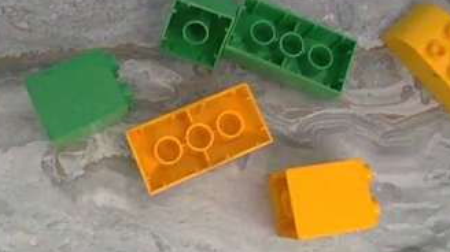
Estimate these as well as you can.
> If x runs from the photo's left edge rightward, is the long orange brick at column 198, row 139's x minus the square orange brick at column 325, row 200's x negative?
Yes
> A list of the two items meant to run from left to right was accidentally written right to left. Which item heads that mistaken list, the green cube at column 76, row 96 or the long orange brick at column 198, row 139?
The long orange brick
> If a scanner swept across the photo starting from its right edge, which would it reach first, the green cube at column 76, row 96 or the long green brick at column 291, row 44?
The long green brick
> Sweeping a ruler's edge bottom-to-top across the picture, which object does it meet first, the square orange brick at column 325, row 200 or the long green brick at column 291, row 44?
The square orange brick
